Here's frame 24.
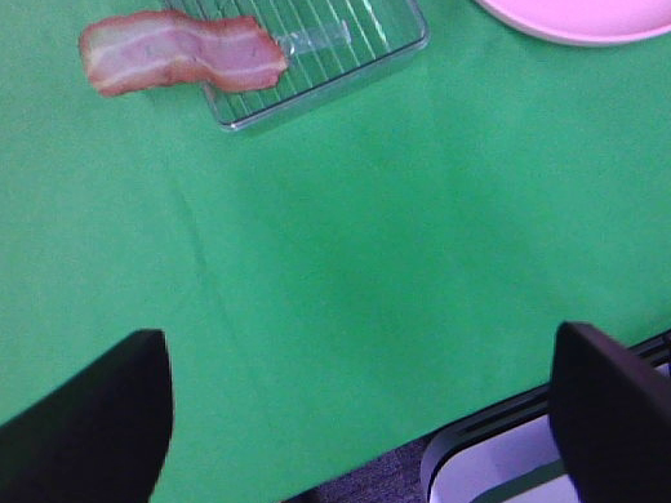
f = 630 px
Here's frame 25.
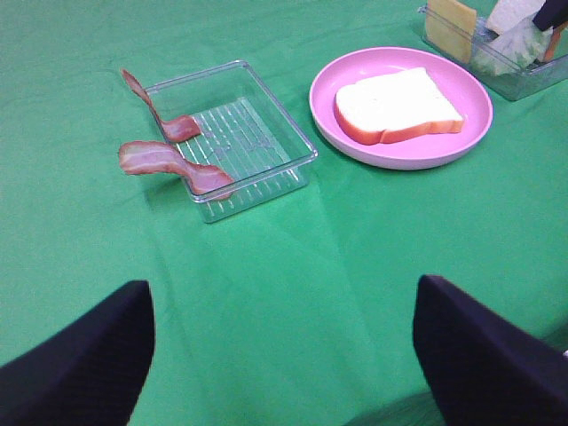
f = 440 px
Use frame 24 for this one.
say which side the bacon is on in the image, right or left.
Left.
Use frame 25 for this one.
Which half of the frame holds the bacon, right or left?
Left.
